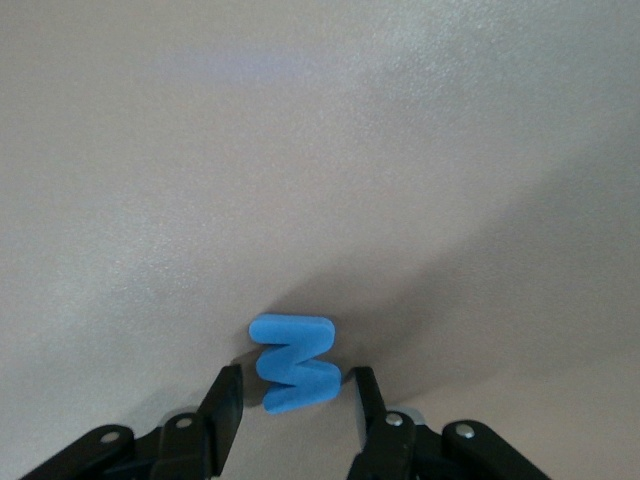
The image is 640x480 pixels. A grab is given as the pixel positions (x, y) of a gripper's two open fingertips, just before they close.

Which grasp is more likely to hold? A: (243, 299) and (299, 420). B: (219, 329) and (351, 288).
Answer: A

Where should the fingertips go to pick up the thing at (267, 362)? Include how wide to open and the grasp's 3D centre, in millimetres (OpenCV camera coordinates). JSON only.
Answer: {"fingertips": [[208, 397], [395, 319]], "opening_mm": 84, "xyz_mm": [-9, 47, 155]}

